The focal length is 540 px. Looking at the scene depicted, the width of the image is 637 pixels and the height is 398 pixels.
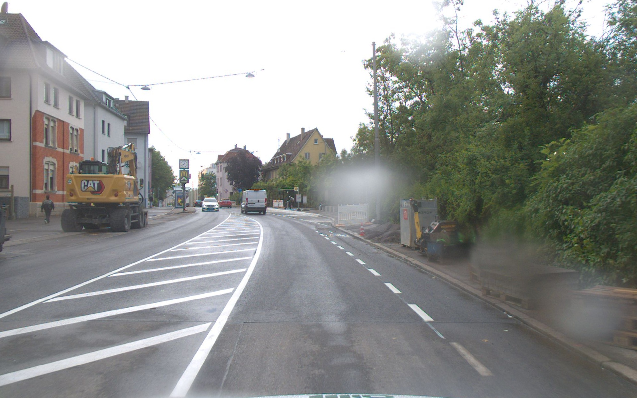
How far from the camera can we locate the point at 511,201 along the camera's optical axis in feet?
42.8

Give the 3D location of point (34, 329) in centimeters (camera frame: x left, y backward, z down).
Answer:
(332, -615, 146)

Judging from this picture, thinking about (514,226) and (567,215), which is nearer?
(567,215)

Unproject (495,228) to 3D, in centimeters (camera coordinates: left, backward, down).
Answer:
(-414, -1287, 76)

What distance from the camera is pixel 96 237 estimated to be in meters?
21.6

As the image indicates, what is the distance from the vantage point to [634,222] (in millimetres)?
7260

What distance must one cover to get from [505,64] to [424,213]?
445 cm

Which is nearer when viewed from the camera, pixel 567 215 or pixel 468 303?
pixel 468 303

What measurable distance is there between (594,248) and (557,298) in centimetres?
121

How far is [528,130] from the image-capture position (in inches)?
544

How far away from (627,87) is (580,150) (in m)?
4.66

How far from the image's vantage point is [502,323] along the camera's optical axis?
6.68m

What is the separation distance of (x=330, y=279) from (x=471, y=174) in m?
6.47

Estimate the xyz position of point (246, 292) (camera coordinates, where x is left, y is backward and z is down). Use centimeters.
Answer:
(128, -884, 152)

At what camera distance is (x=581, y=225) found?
852 cm

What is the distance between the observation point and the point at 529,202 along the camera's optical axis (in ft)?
37.6

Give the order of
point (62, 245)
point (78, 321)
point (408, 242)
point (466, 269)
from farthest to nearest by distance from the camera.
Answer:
point (62, 245) → point (408, 242) → point (466, 269) → point (78, 321)

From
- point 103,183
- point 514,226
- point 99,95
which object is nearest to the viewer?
point 514,226

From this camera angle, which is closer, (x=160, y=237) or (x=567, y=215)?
(x=567, y=215)

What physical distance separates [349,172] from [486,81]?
35307 mm

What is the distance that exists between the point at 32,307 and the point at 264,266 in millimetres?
5424

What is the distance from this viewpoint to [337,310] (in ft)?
24.2

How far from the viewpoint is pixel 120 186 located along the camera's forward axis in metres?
24.0
